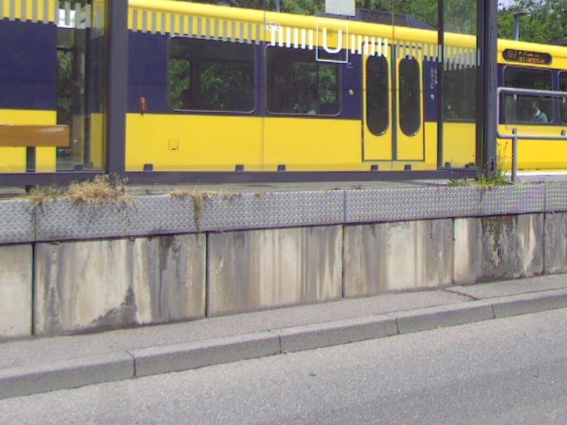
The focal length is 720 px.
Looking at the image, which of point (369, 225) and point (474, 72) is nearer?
point (369, 225)

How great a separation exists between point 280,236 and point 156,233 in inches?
40.7

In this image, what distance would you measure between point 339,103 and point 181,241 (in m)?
7.76

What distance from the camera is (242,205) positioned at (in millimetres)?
5366

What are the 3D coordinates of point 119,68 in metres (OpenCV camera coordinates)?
(-1.09, -0.92, 4.76)

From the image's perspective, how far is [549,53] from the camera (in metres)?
15.2

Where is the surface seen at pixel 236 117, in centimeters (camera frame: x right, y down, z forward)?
(-74, -145, 1141)

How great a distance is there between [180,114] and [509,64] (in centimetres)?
1019

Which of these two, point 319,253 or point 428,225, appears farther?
point 428,225

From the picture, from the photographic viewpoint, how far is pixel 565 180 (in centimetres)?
725

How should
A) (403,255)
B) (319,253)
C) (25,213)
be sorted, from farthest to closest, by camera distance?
(403,255) > (319,253) > (25,213)

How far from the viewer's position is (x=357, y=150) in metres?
12.6

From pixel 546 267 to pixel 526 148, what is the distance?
8.45 m

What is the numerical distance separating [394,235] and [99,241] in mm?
2506

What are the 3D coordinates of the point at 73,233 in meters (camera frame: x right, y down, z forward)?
(-1.36, 0.13, 4.73)

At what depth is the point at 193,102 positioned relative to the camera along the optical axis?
1342 cm

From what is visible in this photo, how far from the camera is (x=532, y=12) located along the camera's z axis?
25994 mm

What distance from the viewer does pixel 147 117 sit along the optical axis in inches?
419

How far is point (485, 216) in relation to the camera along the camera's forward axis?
21.9ft

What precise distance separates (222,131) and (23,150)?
6663 mm

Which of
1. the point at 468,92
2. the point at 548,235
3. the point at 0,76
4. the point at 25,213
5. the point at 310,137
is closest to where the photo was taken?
the point at 25,213

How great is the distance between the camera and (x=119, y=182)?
518 cm

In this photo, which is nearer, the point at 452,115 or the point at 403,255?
the point at 403,255
